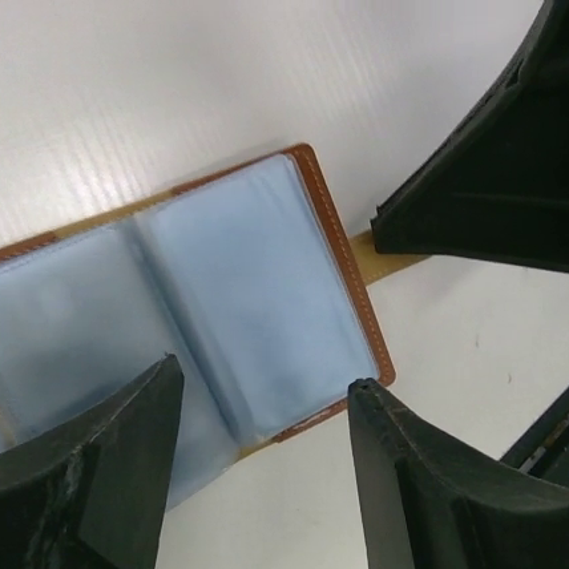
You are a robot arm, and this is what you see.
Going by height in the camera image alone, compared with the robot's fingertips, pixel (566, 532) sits lower.
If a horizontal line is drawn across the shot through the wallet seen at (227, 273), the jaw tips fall below it.
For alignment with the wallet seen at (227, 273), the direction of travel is left.
